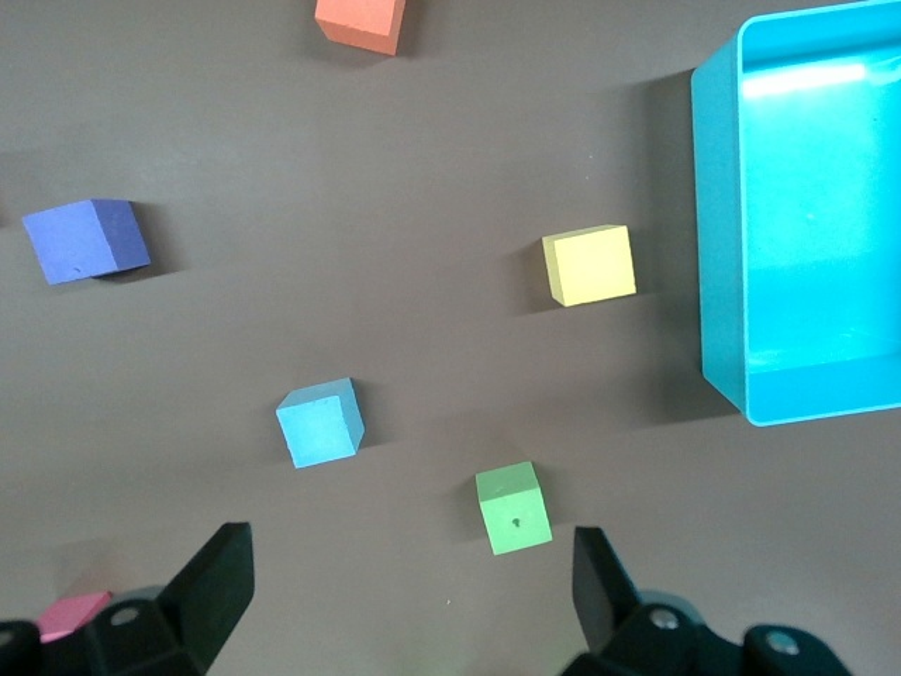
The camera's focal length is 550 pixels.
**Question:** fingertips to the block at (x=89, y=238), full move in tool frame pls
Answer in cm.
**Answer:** 29.6 to the left, 11.1 up, 31.2 forward

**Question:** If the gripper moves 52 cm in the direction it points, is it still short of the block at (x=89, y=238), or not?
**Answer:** no

